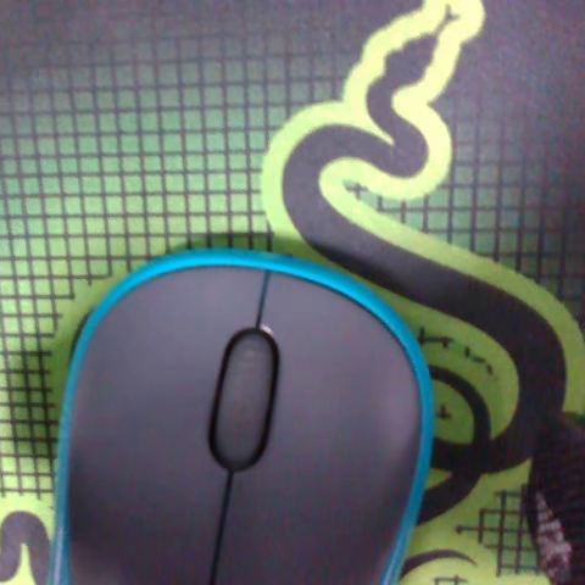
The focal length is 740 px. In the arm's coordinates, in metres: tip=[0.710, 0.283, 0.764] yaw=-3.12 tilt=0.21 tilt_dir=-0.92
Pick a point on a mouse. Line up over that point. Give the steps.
Mouse: pixel (248, 421)
Spot straight below the gripper: (222, 477)
Gap right in the picture ~ 0.005 m
Gap up in the picture ~ 0.016 m
Picture right, in the arm's axes = (cos(yaw), sin(yaw)) = (cos(-3.12), sin(-3.12)) = (-1.000, -0.022)
Picture up, in the arm's axes = (-sin(yaw), cos(yaw)) = (0.022, -1.000)
Move = gap right * picture right + gap up * picture up = 0.005 * (-1.000, -0.022) + 0.016 * (0.022, -1.000) = (-0.005, -0.016) m
Goal = tip + move = (0.710, 0.283) + (-0.005, -0.016) = (0.705, 0.267) m
Length of the move = sqrt((-0.005)**2 + (-0.016)**2) = 0.017 m
Lined up before the move (within 0.02 m)? 0.017 < 0.02, so yes
